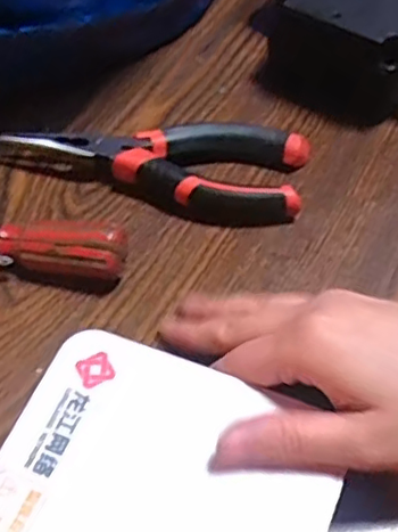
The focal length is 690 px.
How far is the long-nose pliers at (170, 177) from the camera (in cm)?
35.9
